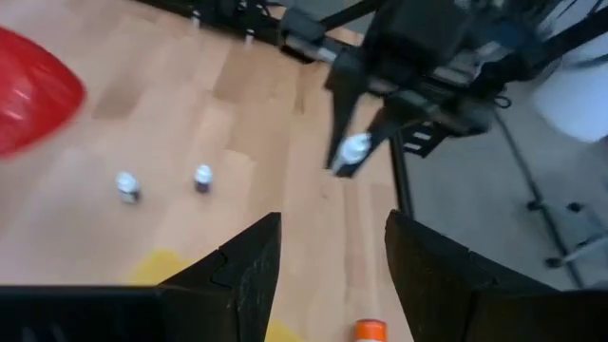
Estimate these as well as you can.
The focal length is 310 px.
the bottle at pixel [129, 191] horizontal side vs hand	left
the white cap at pixel [203, 177] forward distance from tips along the gripper's axis (cm)	26
the bottle at pixel [129, 191] camera distance (cm)	35
